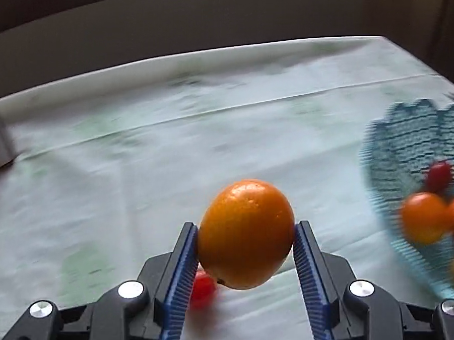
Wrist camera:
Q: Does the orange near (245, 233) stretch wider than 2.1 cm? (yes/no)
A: yes
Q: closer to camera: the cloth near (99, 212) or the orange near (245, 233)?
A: The orange is closer.
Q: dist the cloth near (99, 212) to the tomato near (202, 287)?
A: 4.4 in
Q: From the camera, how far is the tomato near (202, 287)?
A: Somewhere near 6.5 in.
